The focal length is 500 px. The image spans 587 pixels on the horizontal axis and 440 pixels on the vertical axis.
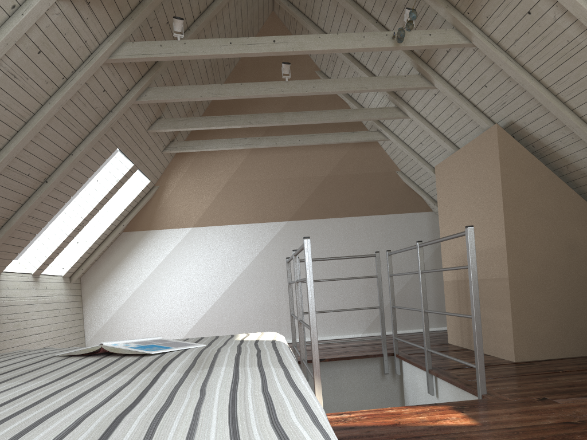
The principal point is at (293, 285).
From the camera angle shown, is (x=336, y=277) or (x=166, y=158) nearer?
(x=166, y=158)

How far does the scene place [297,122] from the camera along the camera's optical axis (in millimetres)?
3963

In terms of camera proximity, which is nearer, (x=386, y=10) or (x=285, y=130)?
(x=386, y=10)

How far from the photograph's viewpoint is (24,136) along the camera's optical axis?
2582 millimetres

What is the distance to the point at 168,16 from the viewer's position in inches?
116

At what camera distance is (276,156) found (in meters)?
4.94

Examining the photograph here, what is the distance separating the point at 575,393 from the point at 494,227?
4.52 ft

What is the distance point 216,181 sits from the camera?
503 cm

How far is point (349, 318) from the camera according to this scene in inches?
213

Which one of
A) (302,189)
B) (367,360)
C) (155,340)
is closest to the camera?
(155,340)

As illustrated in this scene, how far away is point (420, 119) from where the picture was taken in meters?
3.95

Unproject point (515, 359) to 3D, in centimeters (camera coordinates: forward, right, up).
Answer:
(324, 142, -48)

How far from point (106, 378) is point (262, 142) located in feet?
13.0

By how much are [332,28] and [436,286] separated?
9.41ft

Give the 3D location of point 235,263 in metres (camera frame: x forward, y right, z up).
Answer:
(5.34, -0.61, 0.24)

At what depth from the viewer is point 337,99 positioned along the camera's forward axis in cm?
467

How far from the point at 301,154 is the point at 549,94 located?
2.57 metres

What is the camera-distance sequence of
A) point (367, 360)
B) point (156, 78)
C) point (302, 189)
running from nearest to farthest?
point (156, 78)
point (367, 360)
point (302, 189)

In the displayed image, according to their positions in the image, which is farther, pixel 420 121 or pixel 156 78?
pixel 420 121

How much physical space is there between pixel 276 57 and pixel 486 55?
6.96 ft

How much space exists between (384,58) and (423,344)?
234cm

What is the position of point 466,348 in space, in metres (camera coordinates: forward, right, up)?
(3.98, 1.37, -0.49)

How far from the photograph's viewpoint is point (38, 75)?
239 centimetres
